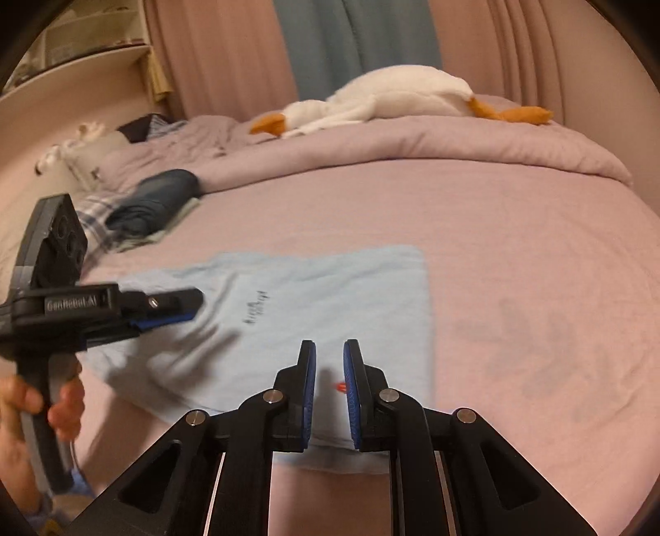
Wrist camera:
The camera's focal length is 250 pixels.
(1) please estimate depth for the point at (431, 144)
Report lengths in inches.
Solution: Roughly 17.0 inches.
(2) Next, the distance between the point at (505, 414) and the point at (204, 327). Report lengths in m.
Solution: Roughly 0.259 meters.
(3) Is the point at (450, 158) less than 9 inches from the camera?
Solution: No.
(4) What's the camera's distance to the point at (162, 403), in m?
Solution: Roughly 0.171 meters.
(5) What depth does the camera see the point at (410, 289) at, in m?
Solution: Roughly 0.194 meters.
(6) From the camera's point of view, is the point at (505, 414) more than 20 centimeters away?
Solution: No.
